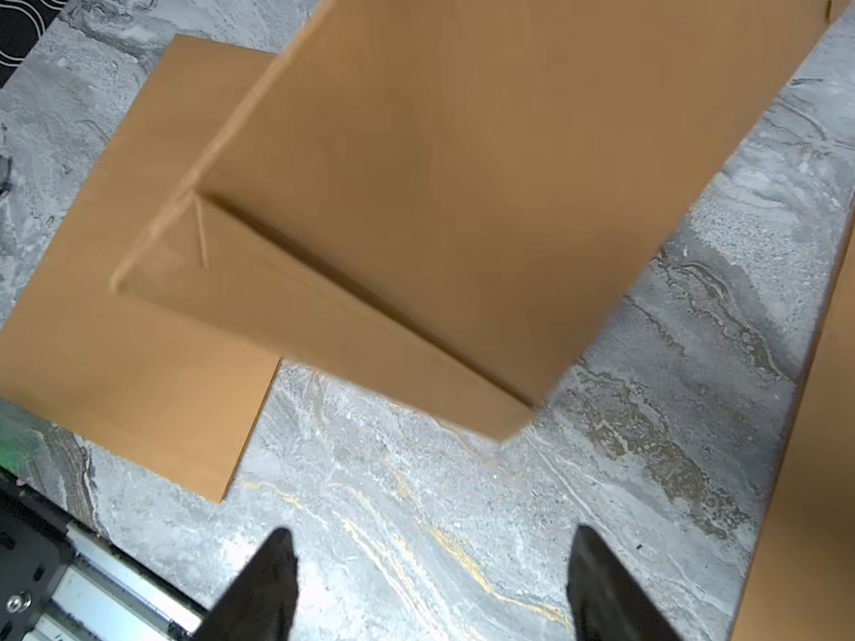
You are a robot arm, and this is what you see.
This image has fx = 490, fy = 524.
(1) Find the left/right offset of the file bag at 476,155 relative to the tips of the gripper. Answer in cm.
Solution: 1.3 cm to the right, approximately.
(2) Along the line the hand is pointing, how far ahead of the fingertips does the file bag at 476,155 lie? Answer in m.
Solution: 0.100 m along the approach axis.
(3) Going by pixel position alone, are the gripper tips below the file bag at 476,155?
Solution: Yes.
